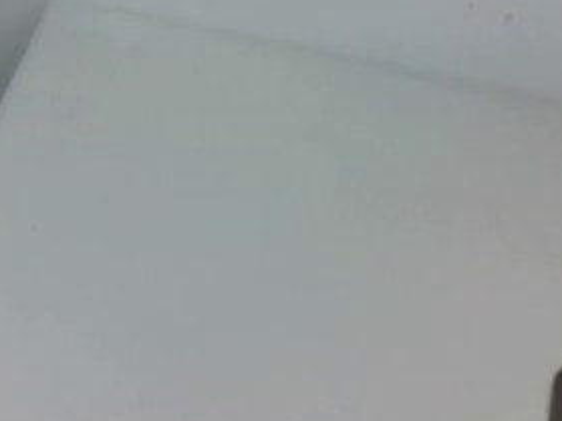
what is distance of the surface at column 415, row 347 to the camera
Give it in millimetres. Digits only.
428

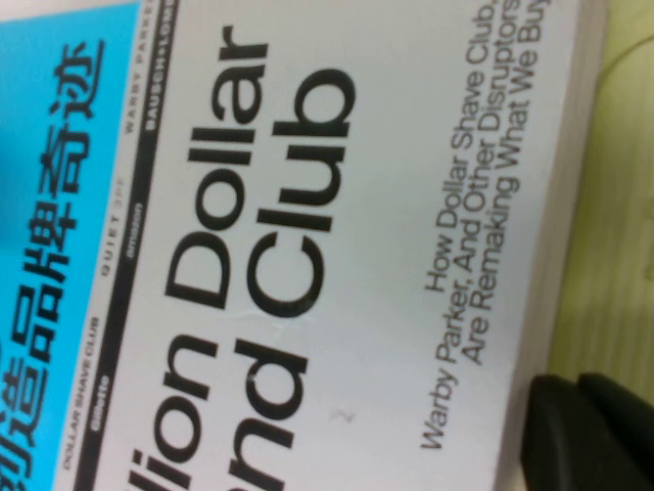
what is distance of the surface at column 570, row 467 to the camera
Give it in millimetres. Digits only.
84

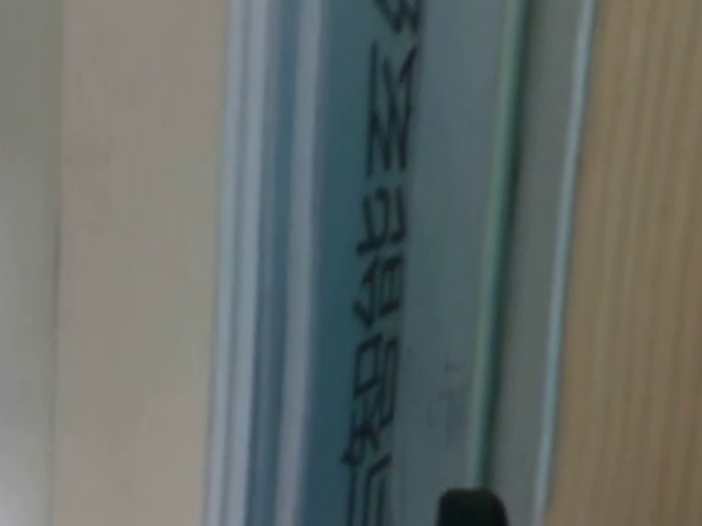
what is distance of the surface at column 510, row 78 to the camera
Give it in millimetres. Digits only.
149

